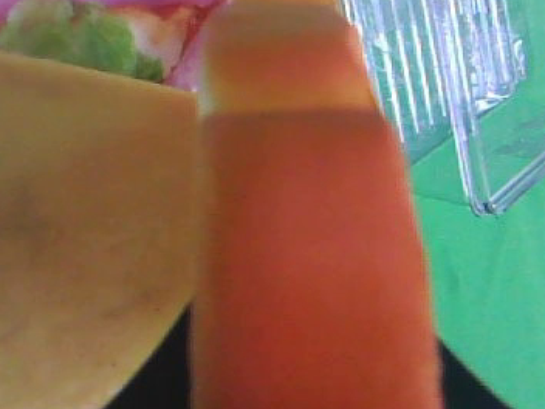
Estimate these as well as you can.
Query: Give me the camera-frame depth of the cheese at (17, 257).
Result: 15 cm
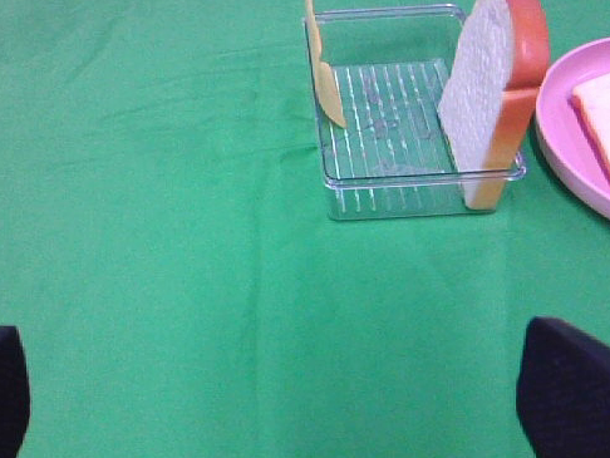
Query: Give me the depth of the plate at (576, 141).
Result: 49 cm
